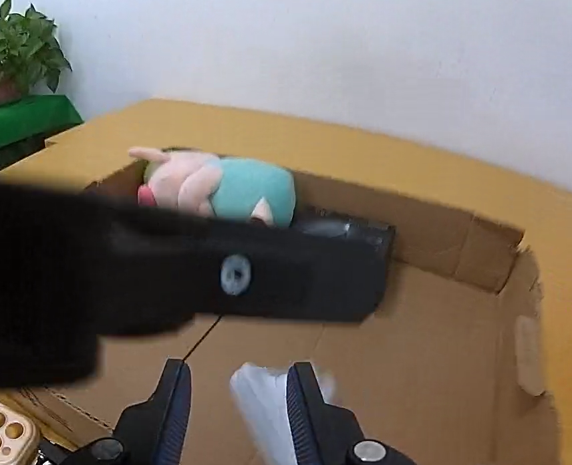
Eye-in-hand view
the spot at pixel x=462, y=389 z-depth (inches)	12.2
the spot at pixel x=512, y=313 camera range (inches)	14.1
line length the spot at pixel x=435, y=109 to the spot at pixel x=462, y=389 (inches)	28.3
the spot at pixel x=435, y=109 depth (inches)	34.3
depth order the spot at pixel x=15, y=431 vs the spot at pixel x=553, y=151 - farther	spot at pixel x=553, y=151
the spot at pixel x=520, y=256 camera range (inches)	16.0
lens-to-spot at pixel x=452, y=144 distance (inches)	35.1
